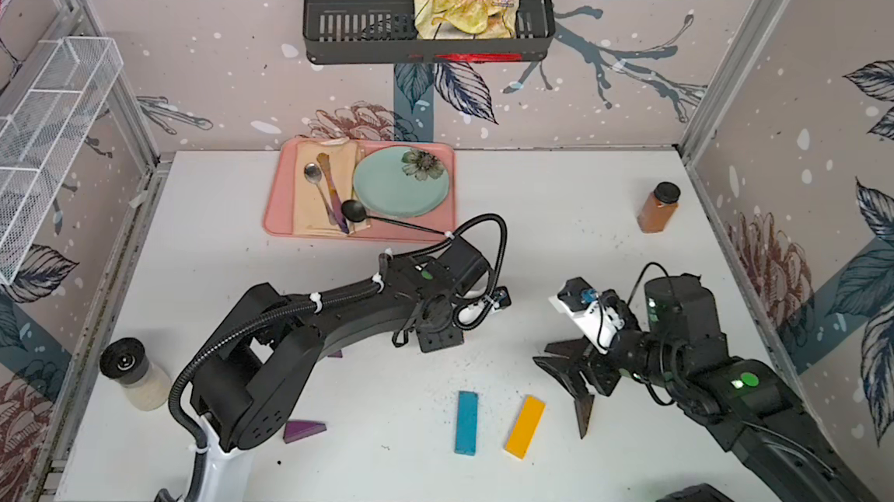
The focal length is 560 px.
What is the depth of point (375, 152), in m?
1.203
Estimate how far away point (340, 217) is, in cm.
111.1
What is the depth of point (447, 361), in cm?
93.2
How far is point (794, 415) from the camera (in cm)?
51.9
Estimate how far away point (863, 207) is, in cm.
82.1
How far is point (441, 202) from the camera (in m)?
1.112
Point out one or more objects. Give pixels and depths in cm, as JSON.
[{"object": "teal long block", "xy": [468, 402], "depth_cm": 87.9}, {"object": "yellow long block", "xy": [522, 434], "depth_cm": 85.6}, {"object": "brown spice bottle", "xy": [658, 210], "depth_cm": 103.9}, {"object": "gold purple knife", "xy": [326, 157], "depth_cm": 122.0}, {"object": "beige napkin", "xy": [325, 175], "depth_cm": 118.3}, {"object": "mint green flower plate", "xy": [398, 181], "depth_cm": 116.3}]
